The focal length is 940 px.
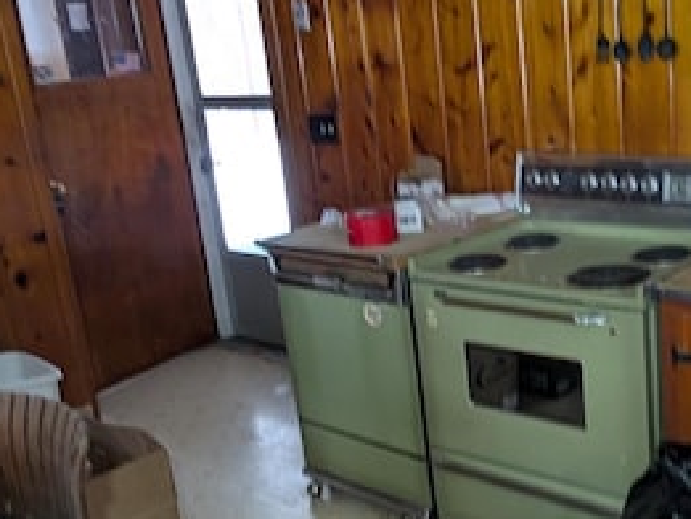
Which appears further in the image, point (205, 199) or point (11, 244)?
point (205, 199)

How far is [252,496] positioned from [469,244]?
1194 mm

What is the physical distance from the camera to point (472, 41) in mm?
3074

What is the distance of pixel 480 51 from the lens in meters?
3.06

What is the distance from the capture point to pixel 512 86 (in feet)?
9.85

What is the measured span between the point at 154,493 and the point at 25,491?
32 cm

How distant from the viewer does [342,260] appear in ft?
9.24

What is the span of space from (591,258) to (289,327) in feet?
3.39

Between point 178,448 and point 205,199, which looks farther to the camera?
point 205,199

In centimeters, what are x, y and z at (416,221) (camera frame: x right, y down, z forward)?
(23, -12, 297)

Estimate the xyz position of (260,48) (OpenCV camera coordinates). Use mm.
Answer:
(-350, -922, 4295)

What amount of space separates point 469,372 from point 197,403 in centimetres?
187

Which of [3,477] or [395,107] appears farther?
[395,107]

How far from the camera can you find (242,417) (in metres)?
3.98

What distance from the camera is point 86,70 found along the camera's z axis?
14.1 feet

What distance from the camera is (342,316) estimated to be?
9.47ft

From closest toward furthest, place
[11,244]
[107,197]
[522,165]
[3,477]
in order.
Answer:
[3,477] < [522,165] < [11,244] < [107,197]

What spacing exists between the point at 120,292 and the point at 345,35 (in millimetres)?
1710

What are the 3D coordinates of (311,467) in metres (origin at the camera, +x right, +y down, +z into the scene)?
(-0.11, 0.70, 3.20)

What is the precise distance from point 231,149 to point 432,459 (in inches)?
91.9

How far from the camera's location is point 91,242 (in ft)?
14.3

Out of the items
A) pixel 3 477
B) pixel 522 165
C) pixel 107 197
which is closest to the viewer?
pixel 3 477

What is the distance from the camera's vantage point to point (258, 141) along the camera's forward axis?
14.8 ft
